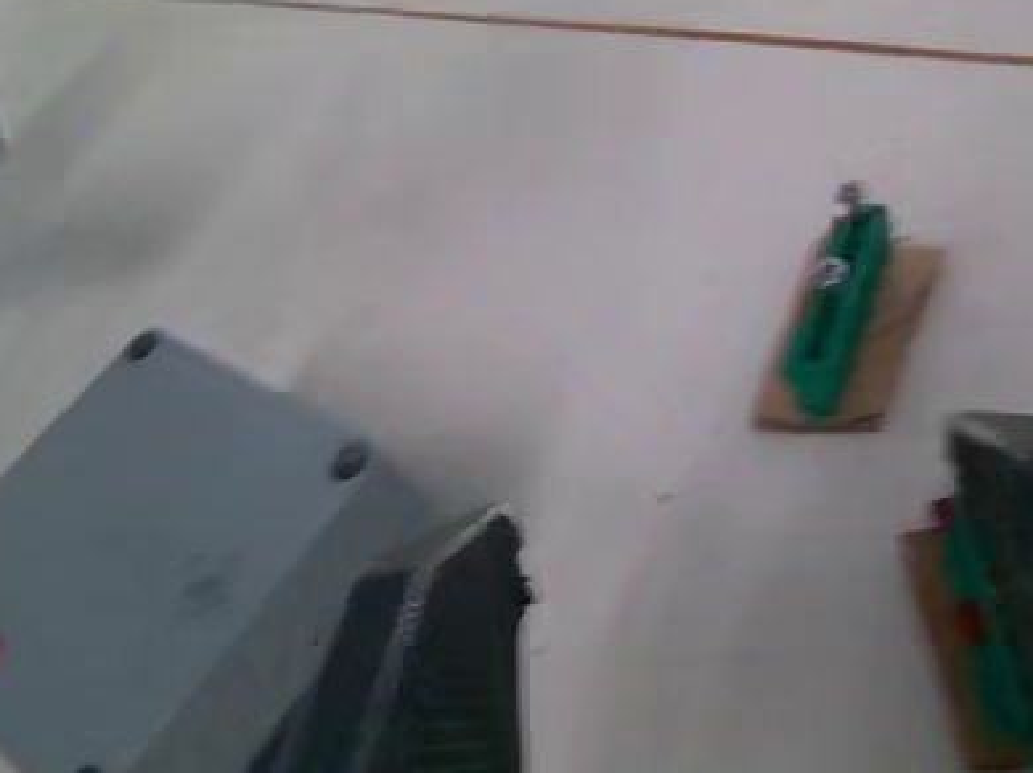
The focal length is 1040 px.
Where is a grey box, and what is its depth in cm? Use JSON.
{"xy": [154, 573], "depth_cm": 15.9}
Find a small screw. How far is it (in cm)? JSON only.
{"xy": [353, 459], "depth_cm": 16.1}
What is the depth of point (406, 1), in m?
0.310
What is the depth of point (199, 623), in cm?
15.1
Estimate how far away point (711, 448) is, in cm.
19.6
